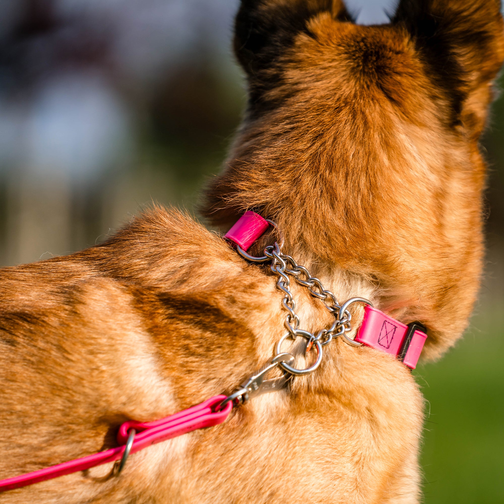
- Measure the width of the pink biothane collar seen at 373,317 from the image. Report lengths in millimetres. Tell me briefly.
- Around 24 millimetres, I'd say.
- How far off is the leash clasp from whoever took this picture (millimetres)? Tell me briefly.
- Looks like 424 millimetres.
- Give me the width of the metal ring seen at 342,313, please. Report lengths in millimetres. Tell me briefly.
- Around 31 millimetres, I'd say.
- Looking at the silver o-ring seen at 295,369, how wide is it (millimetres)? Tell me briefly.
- Close to 28 millimetres.
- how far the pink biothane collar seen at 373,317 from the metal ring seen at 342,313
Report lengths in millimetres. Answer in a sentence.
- They're about 26 millimetres apart.
